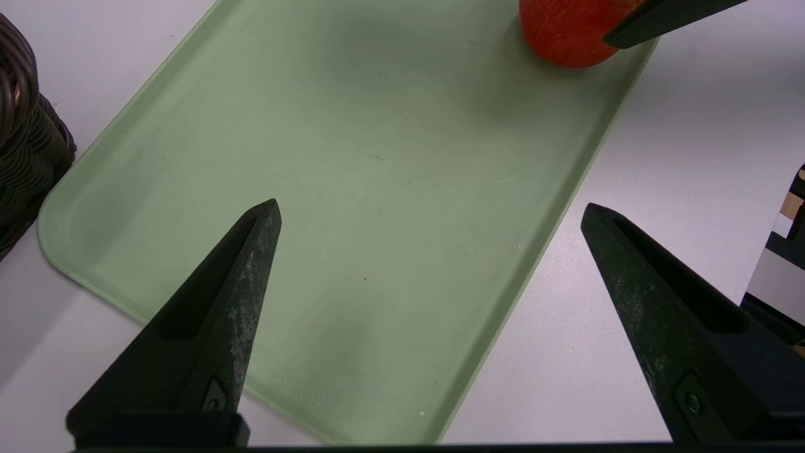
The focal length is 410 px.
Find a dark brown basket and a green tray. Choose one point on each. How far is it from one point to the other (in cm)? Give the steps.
Dark brown basket: pixel (38, 146), depth: about 20.7 cm
Green tray: pixel (378, 112), depth: about 27.4 cm
Gap in the image plane: about 17.6 cm
Depth gap = 27.4 - 20.7 = 6.7 cm
Total distance = sqrt(gap in the image plane^2 + depth gap^2) = sqrt(17.6^2 + 6.7^2) = 18.8 cm
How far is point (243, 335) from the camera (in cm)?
9.0
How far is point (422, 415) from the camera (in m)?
0.243
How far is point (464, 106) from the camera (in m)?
0.281
